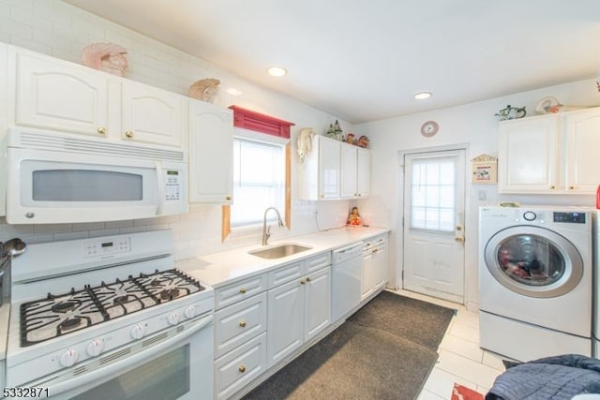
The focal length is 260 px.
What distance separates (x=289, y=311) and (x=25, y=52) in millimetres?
2152

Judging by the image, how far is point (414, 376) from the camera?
2031mm

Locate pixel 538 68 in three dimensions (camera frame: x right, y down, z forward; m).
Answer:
(2.08, -1.14, 2.24)

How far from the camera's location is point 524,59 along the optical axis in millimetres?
2084

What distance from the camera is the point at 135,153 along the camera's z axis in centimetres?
146

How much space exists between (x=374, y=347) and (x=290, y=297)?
1023mm

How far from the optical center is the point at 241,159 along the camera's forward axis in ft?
8.29

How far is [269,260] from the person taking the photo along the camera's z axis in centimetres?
204

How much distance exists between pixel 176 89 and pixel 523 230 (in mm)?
3059

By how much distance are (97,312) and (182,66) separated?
1789mm

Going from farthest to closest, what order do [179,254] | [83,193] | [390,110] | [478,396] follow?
[390,110], [179,254], [478,396], [83,193]

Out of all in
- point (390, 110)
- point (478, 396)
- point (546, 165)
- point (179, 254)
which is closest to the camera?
point (478, 396)

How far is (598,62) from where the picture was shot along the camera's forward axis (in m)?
2.11

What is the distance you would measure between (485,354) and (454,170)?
2.07 meters

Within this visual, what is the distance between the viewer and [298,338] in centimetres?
218

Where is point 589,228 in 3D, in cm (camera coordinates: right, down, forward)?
(219, 21, 194)

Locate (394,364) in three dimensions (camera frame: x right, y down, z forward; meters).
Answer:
(0.79, 1.39, 2.16)

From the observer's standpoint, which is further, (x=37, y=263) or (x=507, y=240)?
(x=507, y=240)

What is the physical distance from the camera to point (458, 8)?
151cm

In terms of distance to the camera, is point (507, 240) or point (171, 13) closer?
point (171, 13)

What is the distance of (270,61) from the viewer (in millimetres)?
2125

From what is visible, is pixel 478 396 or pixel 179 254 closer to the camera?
pixel 478 396

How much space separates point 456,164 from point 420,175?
0.45m
